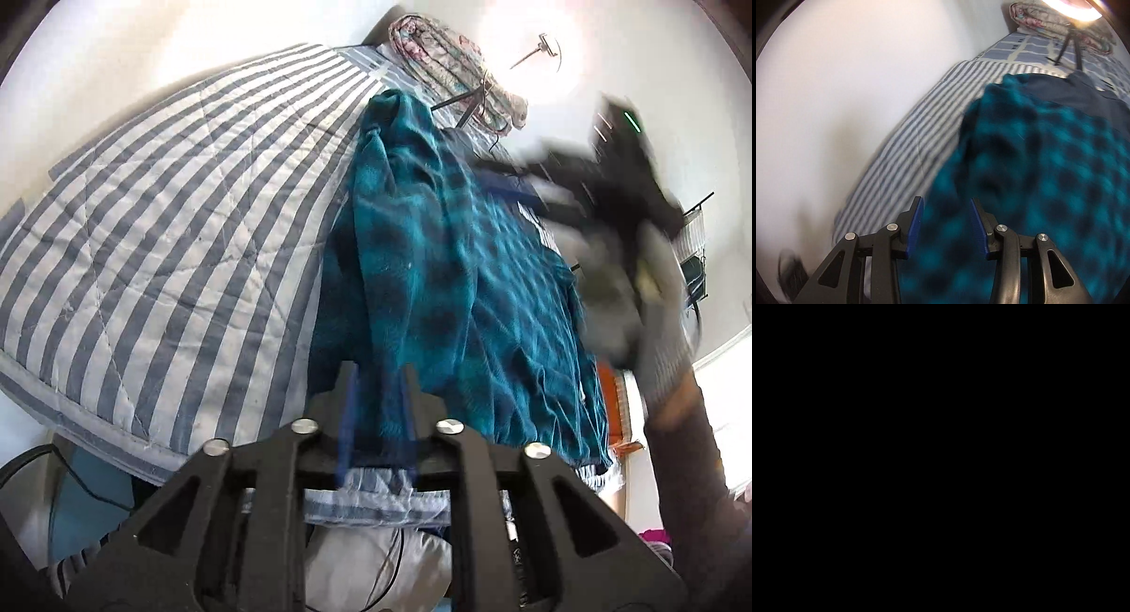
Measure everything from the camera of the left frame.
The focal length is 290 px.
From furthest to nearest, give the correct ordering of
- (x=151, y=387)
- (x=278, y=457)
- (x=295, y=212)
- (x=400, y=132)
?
1. (x=400, y=132)
2. (x=295, y=212)
3. (x=151, y=387)
4. (x=278, y=457)

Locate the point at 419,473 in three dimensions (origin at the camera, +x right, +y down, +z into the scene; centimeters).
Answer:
(1.0, 4.2, 6.2)

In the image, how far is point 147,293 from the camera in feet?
0.312

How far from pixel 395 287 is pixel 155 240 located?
0.119 metres

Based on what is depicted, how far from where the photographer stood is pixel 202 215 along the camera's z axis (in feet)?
0.414

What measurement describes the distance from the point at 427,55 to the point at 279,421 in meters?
1.242

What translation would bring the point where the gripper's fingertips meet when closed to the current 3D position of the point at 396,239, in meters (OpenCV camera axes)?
(0.010, -0.067, 0.018)

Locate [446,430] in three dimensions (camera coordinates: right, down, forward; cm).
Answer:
(1.9, 3.5, 7.3)

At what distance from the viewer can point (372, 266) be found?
0.461 feet

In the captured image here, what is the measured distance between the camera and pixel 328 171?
208 millimetres

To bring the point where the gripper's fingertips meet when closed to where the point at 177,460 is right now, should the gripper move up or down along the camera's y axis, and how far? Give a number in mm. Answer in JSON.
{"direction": "down", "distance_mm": 26}

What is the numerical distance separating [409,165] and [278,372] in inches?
7.27

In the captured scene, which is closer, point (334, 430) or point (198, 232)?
point (334, 430)

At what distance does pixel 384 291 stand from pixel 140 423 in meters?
0.122

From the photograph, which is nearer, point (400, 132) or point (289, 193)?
point (289, 193)

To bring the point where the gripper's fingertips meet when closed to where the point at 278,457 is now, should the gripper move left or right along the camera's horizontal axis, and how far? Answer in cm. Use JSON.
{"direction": "left", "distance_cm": 2.4}

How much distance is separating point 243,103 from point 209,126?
2.13 inches

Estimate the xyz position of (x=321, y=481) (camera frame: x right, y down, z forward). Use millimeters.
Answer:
(-14, 45, 62)

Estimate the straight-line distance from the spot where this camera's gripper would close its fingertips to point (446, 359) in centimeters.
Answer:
3.6

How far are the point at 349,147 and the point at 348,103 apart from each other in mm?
126

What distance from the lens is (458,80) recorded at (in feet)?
2.879

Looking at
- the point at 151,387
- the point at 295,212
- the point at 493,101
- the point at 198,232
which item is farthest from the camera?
the point at 493,101

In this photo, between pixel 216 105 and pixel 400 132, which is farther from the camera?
pixel 400 132

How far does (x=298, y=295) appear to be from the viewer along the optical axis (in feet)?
0.480

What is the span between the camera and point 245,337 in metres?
0.120

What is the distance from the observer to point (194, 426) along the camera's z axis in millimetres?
91

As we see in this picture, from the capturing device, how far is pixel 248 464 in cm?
6.1
